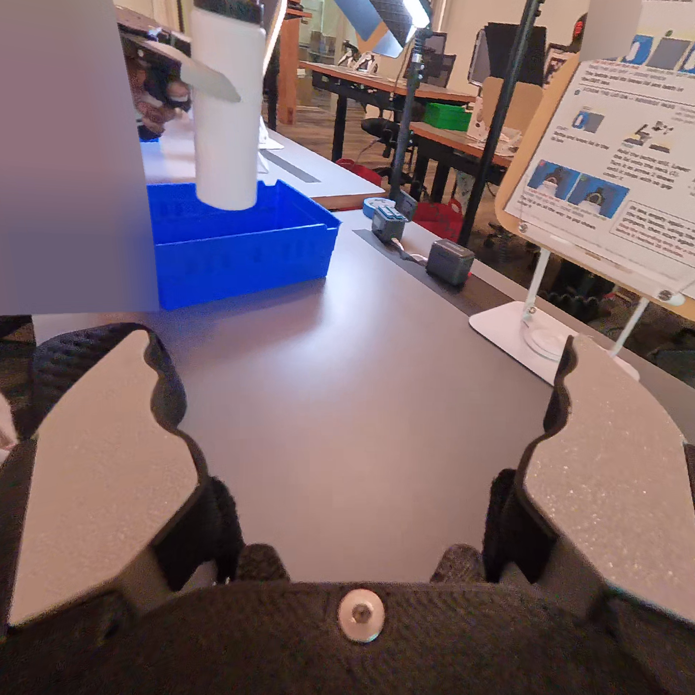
Query: The grey table at (348, 356) is how far from the camera in millimeters?
Result: Around 524 millimeters
Query: Compare the depth of the spot at pixel (67, 475) and the blue bin at (241, 249). Which is farther?
Result: The blue bin at (241, 249)
Query: Estimate the distance between the camera and the spot at pixel (274, 320). [millimeters]
Result: Around 566 millimeters
Query: Next, the distance between the blue bin at (241, 249) and the grey table at (348, 356). [millimeters]
Result: Around 209 millimeters
Query: is the spot at pixel (54, 390) further away than 200 millimeters from cam
Answer yes or no.
Result: Yes
Query: What's the range from the camera to the spot at pixel (337, 274) in millimeters?
Result: Around 698 millimeters
Query: Looking at this photo, what's the depth of the spot at pixel (555, 345) in millimeters?
Result: Around 596 millimeters
